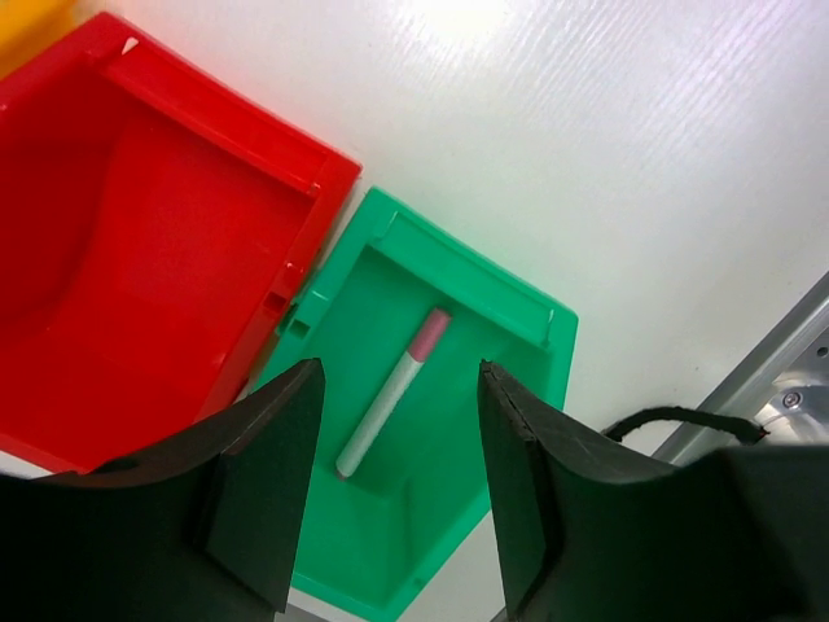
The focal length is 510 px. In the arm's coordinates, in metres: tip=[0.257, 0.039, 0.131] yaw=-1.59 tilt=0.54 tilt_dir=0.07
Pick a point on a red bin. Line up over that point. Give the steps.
Red bin: at (156, 259)
Going straight down, the gripper lands at: (416, 270)
Offset right in the picture ≈ -0.137 m
Offset up in the picture ≈ 0.006 m
Picture right, in the arm's axes = (cos(yaw), sin(yaw)) = (cos(-1.59), sin(-1.59)) = (-0.019, -1.000)
Picture up, in the arm's axes = (-sin(yaw), cos(yaw)) = (1.000, -0.019)
Move = offset right × picture right + offset up × picture up = -0.137 × (-0.019, -1.000) + 0.006 × (1.000, -0.019) = (0.009, 0.137) m
New position = tip + move = (0.257, 0.039) + (0.009, 0.137) = (0.266, 0.176) m
Length of the move = √(0.009² + 0.137²) = 0.137 m
Lined up before moving (within 0.02 m)? 0.137 ≥ 0.02, so no
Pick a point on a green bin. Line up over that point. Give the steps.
Green bin: at (456, 434)
Going straight down, the gripper lands at: (416, 270)
Offset right in the picture ≈ 0.023 m
Offset up in the picture ≈ -0.091 m
Picture right, in the arm's axes = (cos(yaw), sin(yaw)) = (cos(-1.59), sin(-1.59)) = (-0.019, -1.000)
Picture up, in the arm's axes = (-sin(yaw), cos(yaw)) = (1.000, -0.019)
Move = offset right × picture right + offset up × picture up = 0.023 × (-0.019, -1.000) + (-0.091) × (1.000, -0.019) = (-0.091, -0.021) m
New position = tip + move = (0.257, 0.039) + (-0.091, -0.021) = (0.166, 0.018) m
Length of the move = √((-0.091)² + (-0.021)²) = 0.093 m
Lined up before moving (within 0.02 m)? 0.093 ≥ 0.02, so no
